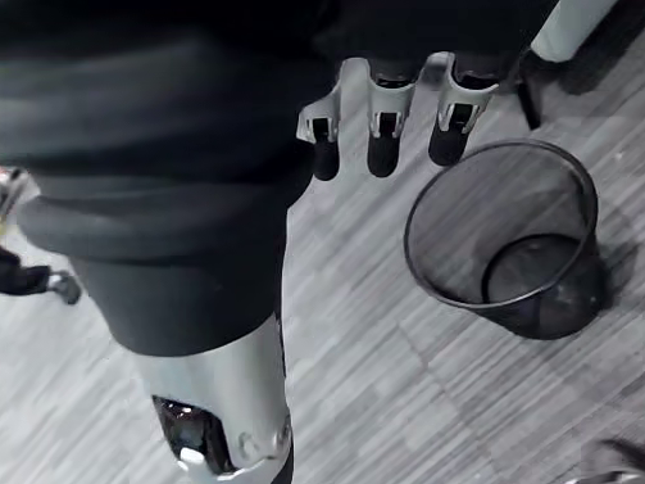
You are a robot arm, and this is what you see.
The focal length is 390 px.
Q1. Let me know the depth of the spot at pixel (116, 301). [centimeters]
A1. 6.8 cm.

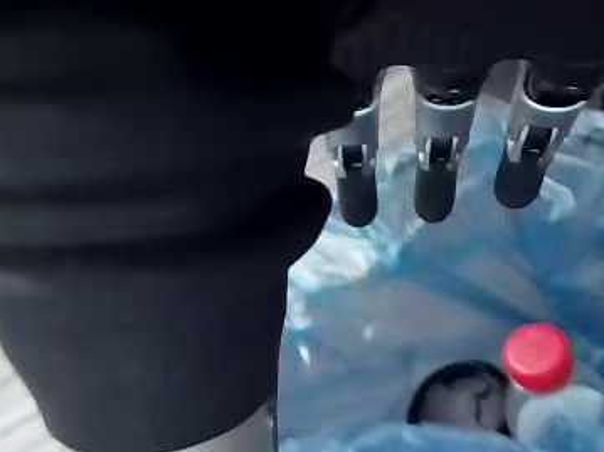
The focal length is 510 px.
Q2. Let me know the depth of the spot at pixel (539, 118). [centimeters]
A2. 13.2 cm.

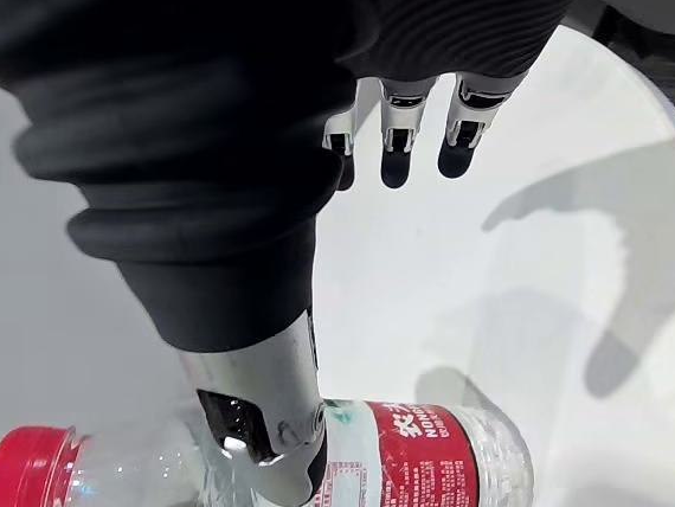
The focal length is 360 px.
Q3. Let me know the depth of the spot at pixel (441, 38). [centimeters]
A3. 6.6 cm.

